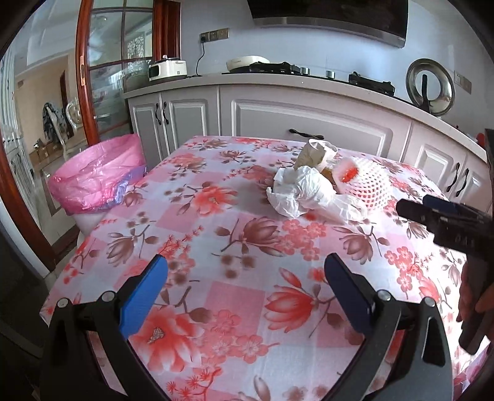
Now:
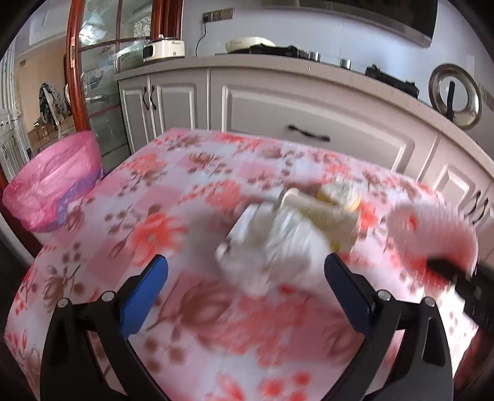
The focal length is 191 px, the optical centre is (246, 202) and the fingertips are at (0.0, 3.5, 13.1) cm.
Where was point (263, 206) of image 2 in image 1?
[288, 167]
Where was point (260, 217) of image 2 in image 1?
[288, 171]
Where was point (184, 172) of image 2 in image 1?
[220, 162]
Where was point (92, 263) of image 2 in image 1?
[161, 221]
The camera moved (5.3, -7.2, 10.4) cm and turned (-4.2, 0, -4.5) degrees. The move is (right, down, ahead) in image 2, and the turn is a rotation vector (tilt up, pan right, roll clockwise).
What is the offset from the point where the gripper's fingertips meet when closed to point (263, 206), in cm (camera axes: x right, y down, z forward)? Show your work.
Match in image 1: (288, 167)
Lens distortion: small
Without the rotation = (288, 167) rotated by (4.2, 0, 4.5) degrees = (292, 156)
Disparity in y = 156 - 206 = -50 px
Pixels from centre = 156 - 202 = -46 px
Depth = (focal length * move down - pixels from centre * move ahead) / disparity = (191 * (-7.2) - (-46) * 10.4) / (-50) = (-1375.2 - (-478.4)) / (-50) = -896.8 / (-50) = 17.9 cm
Right of the camera = (x - centre x) * depth / focal length = (263 - 246) * 17.9 / 191 = 1.6 cm
Down from the camera = (y - centre y) * depth / focal length = (206 - 202) * 17.9 / 191 = 0.4 cm
From the fingertips = (right, down, depth) - fingertips = (1.6, 0.4, 17.9) - (0.0, 3.5, 13.1) = (1.6, -3.1, 4.8) cm
Would the fingertips close on that exact spot? no
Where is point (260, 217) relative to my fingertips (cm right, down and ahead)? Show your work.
Match in image 1: (288, 171)
Lens distortion: small
Without the rotation = (288, 171) rotated by (4.2, 0, 4.5) degrees = (291, 160)
Disparity in y = 160 - 217 = -57 px
Pixels from centre = 160 - 202 = -42 px
Depth = (focal length * move down - pixels from centre * move ahead) / disparity = (191 * (-7.2) - (-42) * 10.4) / (-57) = (-1375.2 - (-436.8)) / (-57) = -938.4 / (-57) = 16.5 cm
Right of the camera = (x - centre x) * depth / focal length = (260 - 246) * 16.5 / 191 = 1.2 cm
Down from the camera = (y - centre y) * depth / focal length = (217 - 202) * 16.5 / 191 = 1.3 cm
From the fingertips = (right, down, depth) - fingertips = (1.2, 1.3, 16.5) - (0.0, 3.5, 13.1) = (1.2, -2.2, 3.4) cm
Would the fingertips close on that exact spot? no
